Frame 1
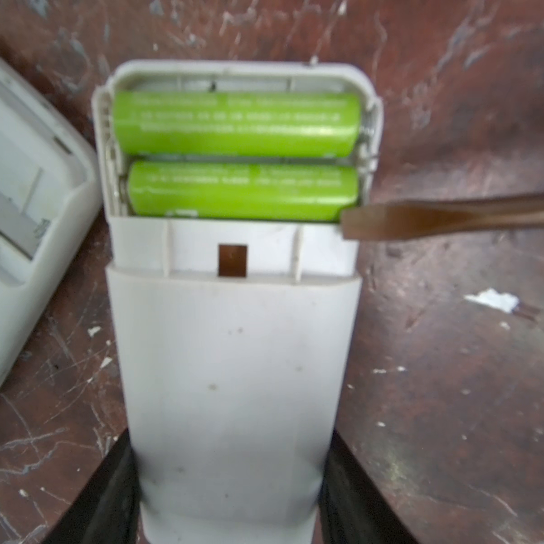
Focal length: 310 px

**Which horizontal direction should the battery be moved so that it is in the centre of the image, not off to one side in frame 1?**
right

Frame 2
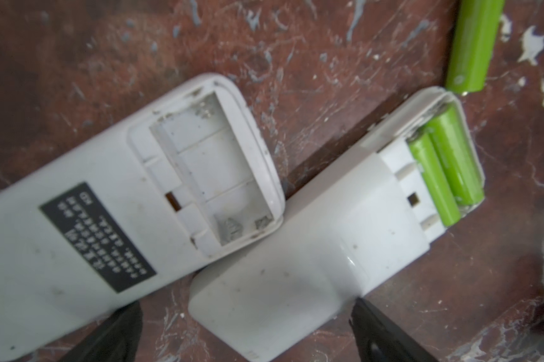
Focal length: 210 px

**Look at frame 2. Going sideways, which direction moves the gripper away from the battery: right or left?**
left

